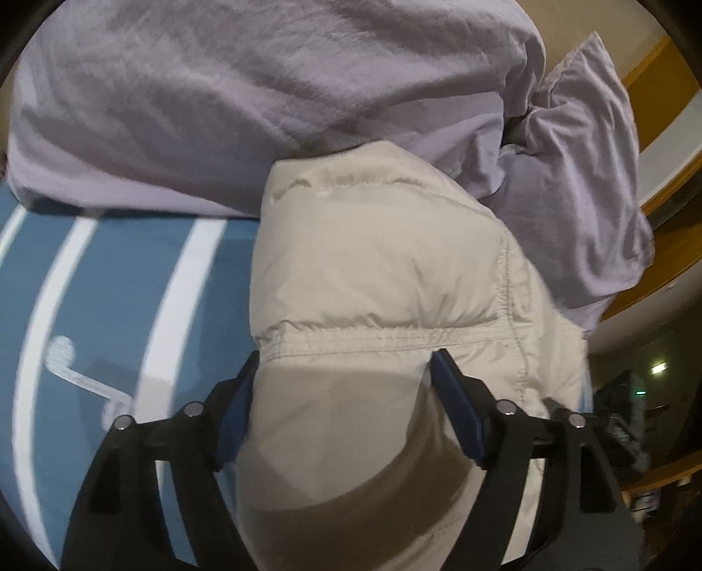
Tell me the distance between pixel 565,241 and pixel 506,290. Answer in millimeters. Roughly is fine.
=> Approximately 197 mm.
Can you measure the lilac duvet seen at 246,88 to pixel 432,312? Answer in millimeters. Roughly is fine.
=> Approximately 175 mm.
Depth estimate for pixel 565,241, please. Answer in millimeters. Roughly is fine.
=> Approximately 244 mm.
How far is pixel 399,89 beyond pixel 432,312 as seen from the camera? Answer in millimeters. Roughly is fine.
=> Approximately 27 mm.
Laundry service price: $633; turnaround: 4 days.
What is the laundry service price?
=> $633
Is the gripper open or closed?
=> The gripper is open, with its fingers spread apart.
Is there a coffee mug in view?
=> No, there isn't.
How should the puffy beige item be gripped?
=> Pinch a fold of its soft fabric gently and lift slowly so the stitching isn't strained.
